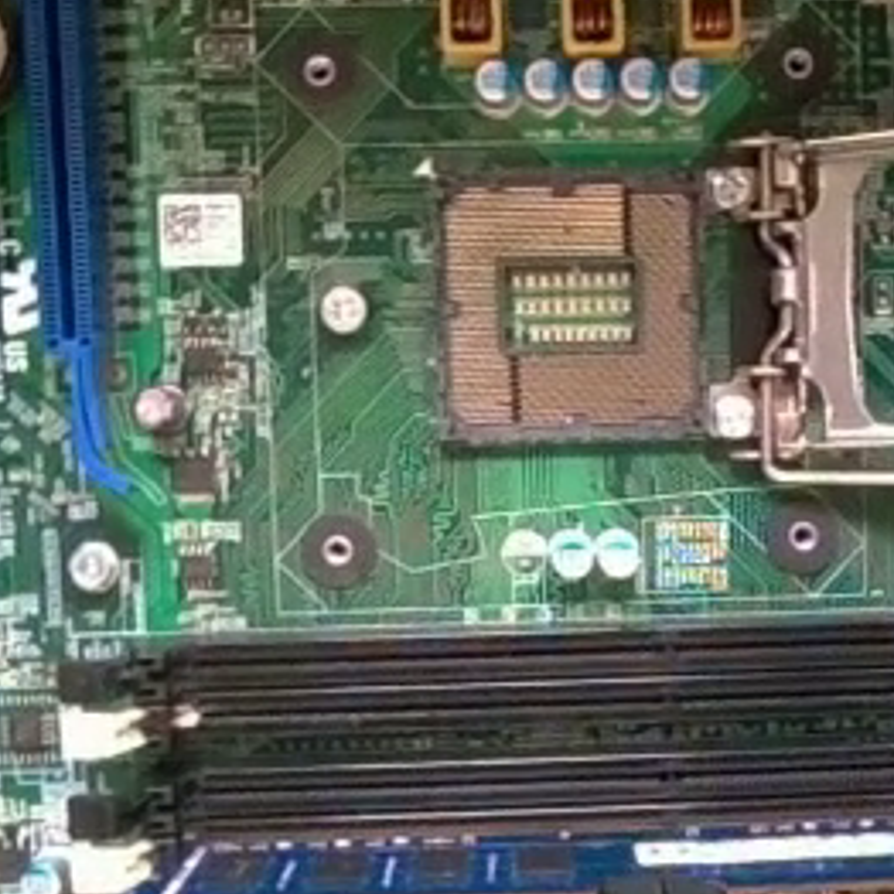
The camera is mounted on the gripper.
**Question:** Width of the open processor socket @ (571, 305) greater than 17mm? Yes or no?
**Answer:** Yes.

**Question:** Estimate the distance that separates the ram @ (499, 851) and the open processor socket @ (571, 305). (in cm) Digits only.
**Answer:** 8.6

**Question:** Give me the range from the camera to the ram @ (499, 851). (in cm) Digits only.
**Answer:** 20.7

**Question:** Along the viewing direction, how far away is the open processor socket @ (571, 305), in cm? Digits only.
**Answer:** 21.4

